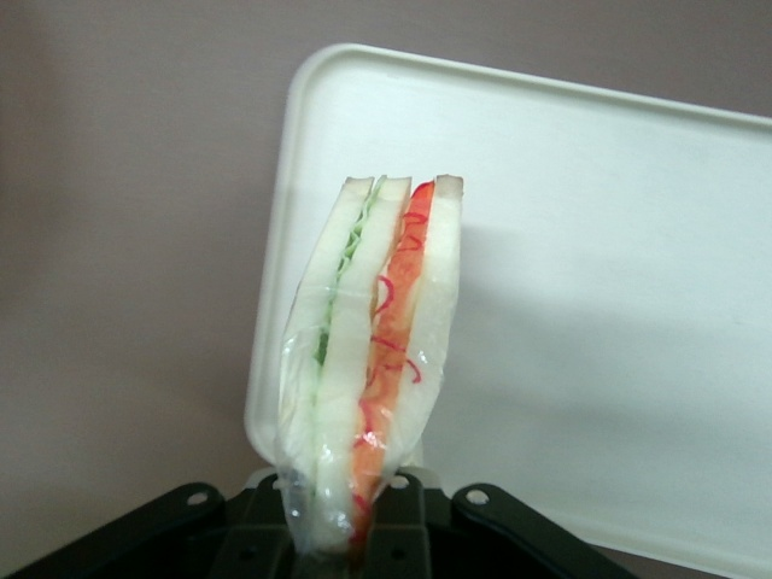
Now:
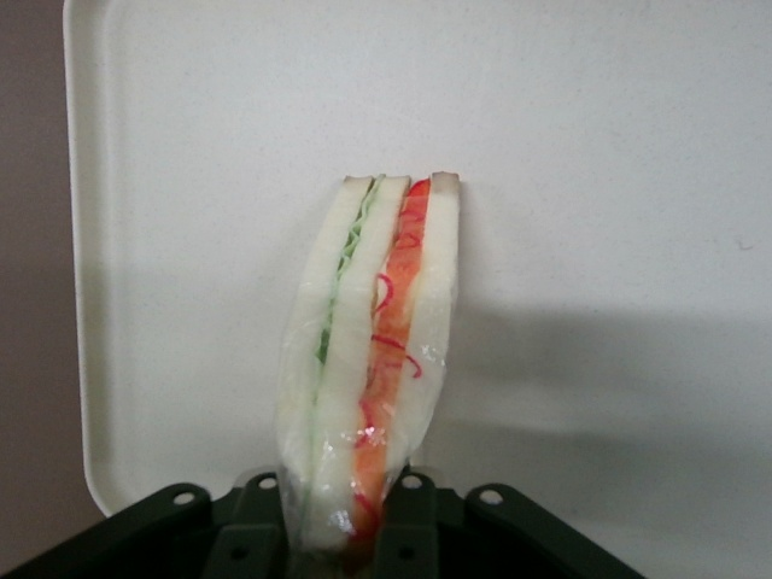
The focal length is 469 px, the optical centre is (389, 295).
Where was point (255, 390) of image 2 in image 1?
hidden
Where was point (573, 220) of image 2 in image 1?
[632, 288]
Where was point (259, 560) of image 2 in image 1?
on the gripper
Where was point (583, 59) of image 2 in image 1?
[659, 183]
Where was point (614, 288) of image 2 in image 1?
[651, 337]
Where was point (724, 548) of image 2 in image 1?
[690, 514]
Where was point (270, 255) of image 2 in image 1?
hidden
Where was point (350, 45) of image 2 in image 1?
[500, 144]
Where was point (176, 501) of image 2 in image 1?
on the gripper
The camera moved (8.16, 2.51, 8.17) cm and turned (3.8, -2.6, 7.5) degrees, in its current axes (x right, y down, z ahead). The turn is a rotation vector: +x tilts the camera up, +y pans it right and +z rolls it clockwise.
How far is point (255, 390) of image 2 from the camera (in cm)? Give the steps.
In image 1: hidden, so can't triangulate
Depth ≈ 21.8 cm
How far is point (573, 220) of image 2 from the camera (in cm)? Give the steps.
In image 1: (632, 288)
Lens distortion: small
With the camera's turn undone = (632, 288) rotated by (-3.8, 2.6, -7.5) degrees = (658, 285)
Disparity in x = 658 - 573 = 85 px
Pixels from centre = 658 - 389 = 269 px
Depth = (focal length × move right - pixels from centre × move ahead) / disparity = (469 × 8.16 - 269 × 8.17) / 85 = (3827.04 - 2197.73) / 85 = 1629.31 / 85 = 19.2 cm
